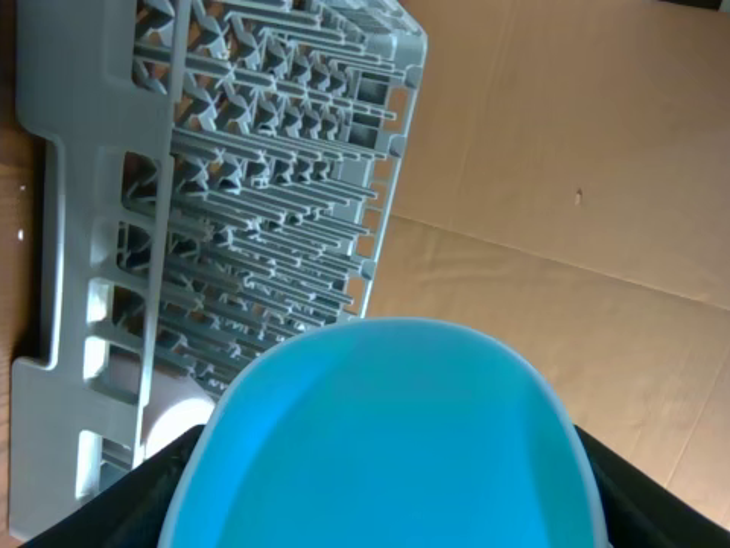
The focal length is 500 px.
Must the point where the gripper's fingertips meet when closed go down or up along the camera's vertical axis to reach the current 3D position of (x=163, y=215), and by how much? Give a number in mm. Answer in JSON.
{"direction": "up", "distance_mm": 67}

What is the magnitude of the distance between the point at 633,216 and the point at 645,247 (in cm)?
5.4

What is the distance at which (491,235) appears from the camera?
2.817ft

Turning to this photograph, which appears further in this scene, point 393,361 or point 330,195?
point 330,195

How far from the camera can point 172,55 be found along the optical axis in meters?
0.257

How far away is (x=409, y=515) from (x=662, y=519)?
0.039m

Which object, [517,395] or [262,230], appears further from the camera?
[262,230]

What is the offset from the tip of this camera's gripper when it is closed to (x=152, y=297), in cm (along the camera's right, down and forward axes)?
(-12.6, -2.0, 19.8)

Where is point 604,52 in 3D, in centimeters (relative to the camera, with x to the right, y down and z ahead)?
(37.1, -34.3, 75.1)

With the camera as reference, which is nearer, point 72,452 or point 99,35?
point 99,35

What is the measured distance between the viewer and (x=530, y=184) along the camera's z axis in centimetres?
82.1

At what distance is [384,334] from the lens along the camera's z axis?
9.3 cm

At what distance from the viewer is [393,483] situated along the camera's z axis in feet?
0.279

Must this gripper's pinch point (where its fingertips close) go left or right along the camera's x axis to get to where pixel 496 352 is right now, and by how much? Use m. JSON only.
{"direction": "right", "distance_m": 0.022}

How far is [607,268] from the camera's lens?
81.0cm

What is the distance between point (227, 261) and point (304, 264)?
19.5cm

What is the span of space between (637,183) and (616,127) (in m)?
0.095

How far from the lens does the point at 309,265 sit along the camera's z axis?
2.158ft

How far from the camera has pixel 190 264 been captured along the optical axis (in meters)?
0.431

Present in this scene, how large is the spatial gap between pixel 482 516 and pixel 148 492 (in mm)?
53

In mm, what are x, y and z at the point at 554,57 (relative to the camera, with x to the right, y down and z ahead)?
(301, -344, 773)

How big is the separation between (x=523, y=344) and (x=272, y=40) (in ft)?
2.151

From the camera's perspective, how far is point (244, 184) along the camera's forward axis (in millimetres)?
500

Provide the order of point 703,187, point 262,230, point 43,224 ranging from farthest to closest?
point 703,187
point 262,230
point 43,224

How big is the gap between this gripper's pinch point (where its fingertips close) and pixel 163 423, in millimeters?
290

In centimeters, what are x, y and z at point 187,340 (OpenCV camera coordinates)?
(-17.3, 6.5, 48.8)

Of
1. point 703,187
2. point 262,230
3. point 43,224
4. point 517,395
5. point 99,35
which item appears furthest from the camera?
point 703,187
